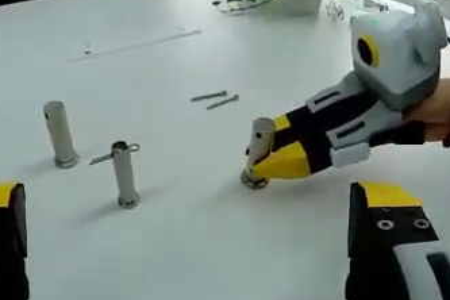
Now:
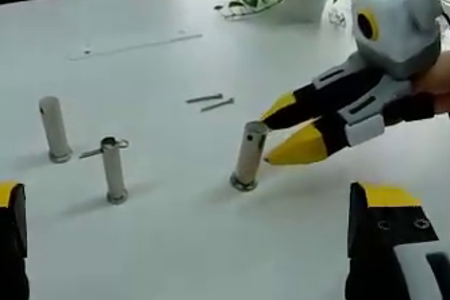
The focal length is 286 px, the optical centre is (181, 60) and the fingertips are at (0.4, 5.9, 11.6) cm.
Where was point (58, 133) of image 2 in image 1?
[64, 138]
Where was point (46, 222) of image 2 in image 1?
[53, 228]
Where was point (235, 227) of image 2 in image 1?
[244, 227]
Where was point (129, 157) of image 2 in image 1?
[138, 159]
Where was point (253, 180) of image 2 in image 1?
[264, 177]
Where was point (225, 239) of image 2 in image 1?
[237, 239]
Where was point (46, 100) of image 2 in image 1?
[51, 105]
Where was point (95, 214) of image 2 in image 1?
[105, 219]
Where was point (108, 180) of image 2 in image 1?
[119, 184]
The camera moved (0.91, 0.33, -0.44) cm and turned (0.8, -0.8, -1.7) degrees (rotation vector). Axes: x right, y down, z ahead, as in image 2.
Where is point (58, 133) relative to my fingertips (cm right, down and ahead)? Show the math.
In image 1: (64, 138)
Lens distortion: too large to triangulate
Estimated depth ≈ 24.3 cm
Right of the camera ≈ -11.4 cm
Down from the camera ≈ 6.7 cm
From the fingertips = (right, down, depth) - fingertips = (-11.4, 6.7, 24.3) - (0.4, 5.9, 11.6) = (-11.8, 0.8, 12.7) cm
Between the fingers? no
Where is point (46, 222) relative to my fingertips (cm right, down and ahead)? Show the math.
In image 1: (53, 228)
Lens distortion: too large to triangulate
Estimated depth ≈ 18.5 cm
Right of the camera ≈ -10.9 cm
Down from the camera ≈ 13.0 cm
From the fingertips = (right, down, depth) - fingertips = (-10.9, 13.0, 18.5) - (0.4, 5.9, 11.6) = (-11.3, 7.1, 6.9) cm
Between the fingers? no
